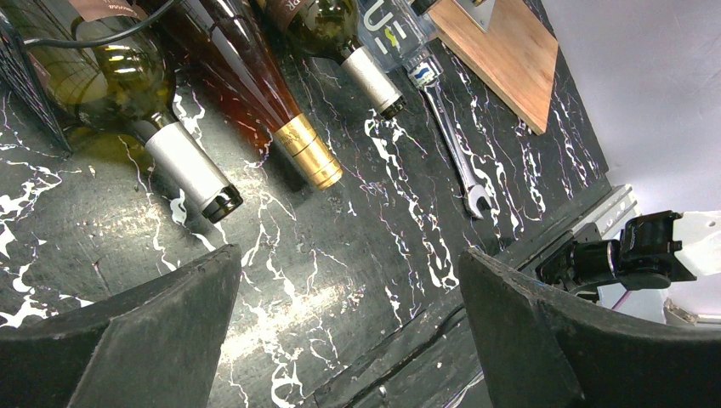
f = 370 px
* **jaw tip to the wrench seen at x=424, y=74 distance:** 29.4 cm
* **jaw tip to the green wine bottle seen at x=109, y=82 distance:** 18.5 cm
